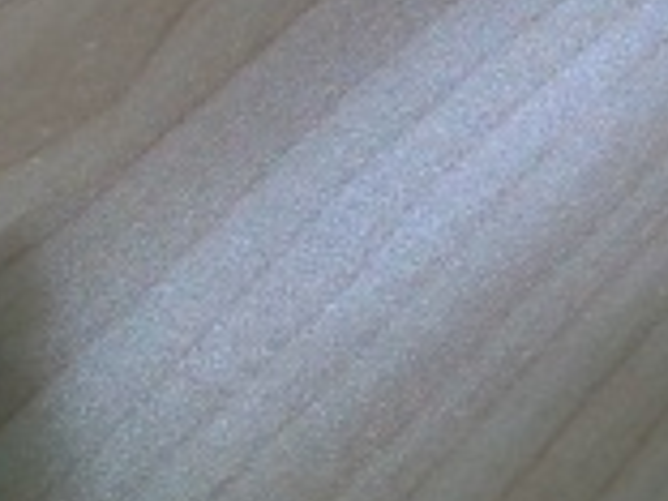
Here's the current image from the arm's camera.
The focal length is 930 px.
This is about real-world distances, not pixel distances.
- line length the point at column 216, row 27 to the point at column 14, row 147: 1 inch
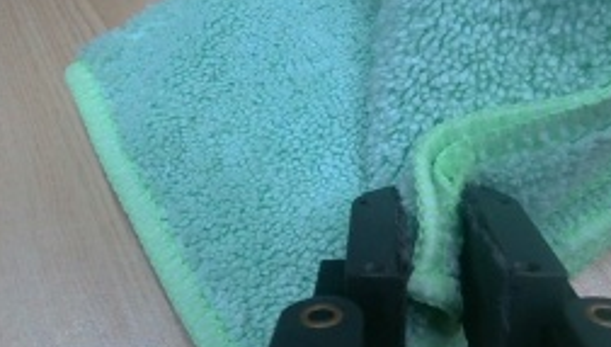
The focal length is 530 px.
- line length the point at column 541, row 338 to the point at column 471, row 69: 2 inches
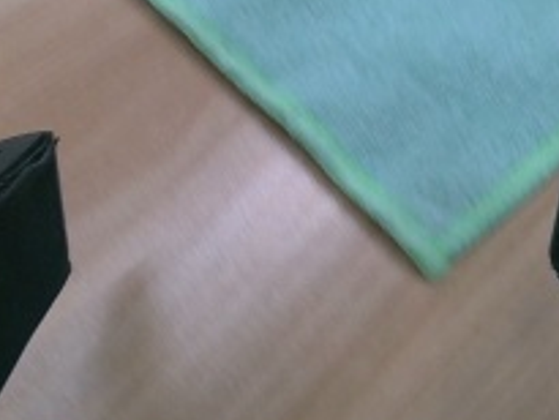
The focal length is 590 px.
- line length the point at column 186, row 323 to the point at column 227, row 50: 3 inches
